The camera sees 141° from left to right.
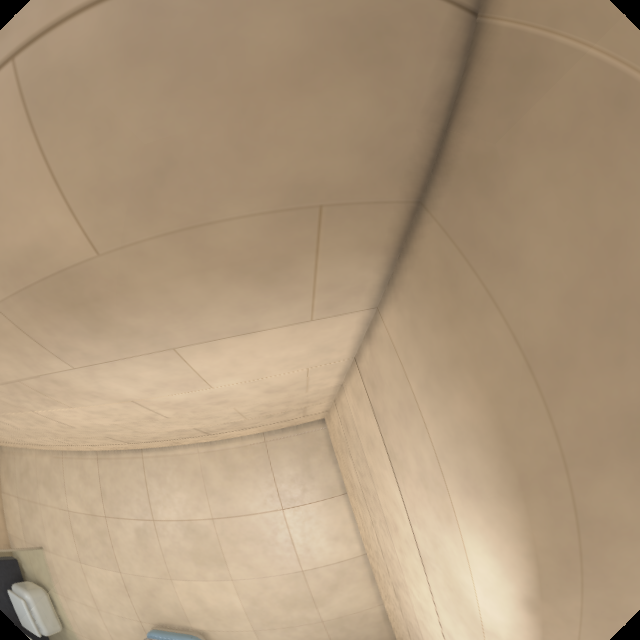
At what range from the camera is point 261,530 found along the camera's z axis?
4.277ft

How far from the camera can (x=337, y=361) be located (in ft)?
2.613

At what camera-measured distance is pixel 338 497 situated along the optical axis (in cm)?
146.8

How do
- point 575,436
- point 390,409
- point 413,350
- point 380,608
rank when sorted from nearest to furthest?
point 575,436, point 413,350, point 390,409, point 380,608

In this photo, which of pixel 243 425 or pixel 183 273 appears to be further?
pixel 243 425

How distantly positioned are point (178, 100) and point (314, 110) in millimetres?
129

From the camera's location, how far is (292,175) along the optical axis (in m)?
0.256

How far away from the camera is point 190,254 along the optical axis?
306 mm

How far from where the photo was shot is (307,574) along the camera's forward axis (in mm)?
1144

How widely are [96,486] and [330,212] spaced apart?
8.255ft

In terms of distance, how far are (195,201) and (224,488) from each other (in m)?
1.823

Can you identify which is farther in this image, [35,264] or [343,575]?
[343,575]

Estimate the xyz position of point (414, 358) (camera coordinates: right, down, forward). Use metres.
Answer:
(0.171, 0.070, 0.447)

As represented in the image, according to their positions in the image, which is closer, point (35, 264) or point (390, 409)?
point (35, 264)

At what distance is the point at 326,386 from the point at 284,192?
0.853 m

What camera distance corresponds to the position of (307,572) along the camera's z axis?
3.784 ft

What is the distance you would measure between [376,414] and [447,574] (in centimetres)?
50.1

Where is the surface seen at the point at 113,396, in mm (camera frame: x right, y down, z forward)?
(-638, 237, 602)

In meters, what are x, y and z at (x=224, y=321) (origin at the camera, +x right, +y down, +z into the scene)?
(-0.175, 0.003, 0.455)

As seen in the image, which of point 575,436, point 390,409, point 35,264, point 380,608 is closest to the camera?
point 575,436

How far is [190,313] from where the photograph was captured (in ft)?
1.334

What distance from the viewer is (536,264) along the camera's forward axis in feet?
0.587

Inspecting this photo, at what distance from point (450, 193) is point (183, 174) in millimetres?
307
